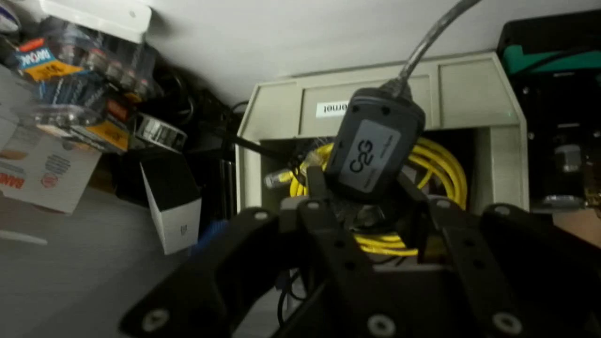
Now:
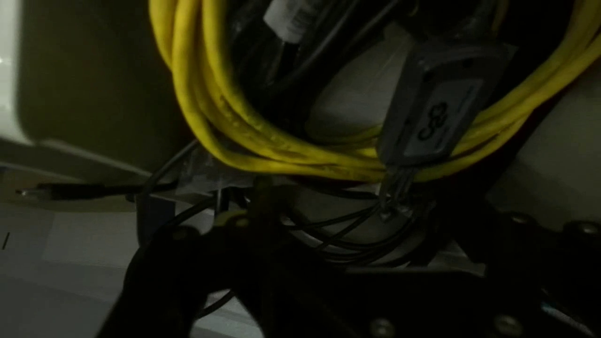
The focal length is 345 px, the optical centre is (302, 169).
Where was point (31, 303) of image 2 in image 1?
out of view
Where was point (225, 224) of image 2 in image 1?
on the gripper
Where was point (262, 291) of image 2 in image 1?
on the gripper
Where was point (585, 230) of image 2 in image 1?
on the gripper
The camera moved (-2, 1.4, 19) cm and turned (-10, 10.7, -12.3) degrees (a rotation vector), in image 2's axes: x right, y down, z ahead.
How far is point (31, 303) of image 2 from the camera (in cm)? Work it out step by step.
Match in image 1: out of view, so can't triangulate
Estimated depth ≈ 32.5 cm
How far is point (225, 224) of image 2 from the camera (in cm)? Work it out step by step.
Match in image 1: it moves with the camera, so can't triangulate
Estimated depth ≈ 11.7 cm
